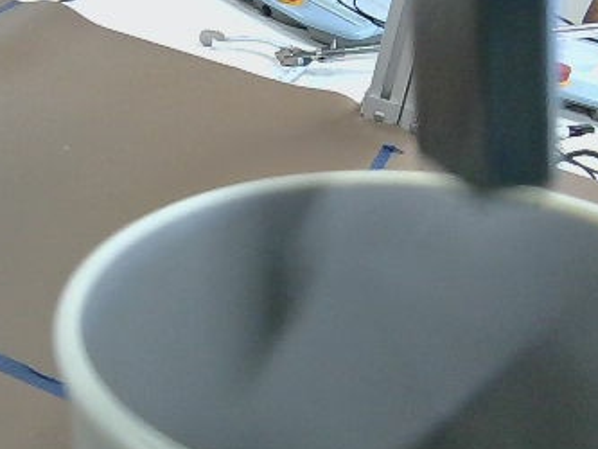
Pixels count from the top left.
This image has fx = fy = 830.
### depth of point <153, 26>
Its depth is about 105.3cm.

### distance from camera to point <548, 40>?
The camera is 13.7cm from point <548, 40>.

### Let me know the depth of point <304, 135>.
67.7cm from the camera.

### What's the camera's distance to point <209, 385>?
Around 14.1cm.

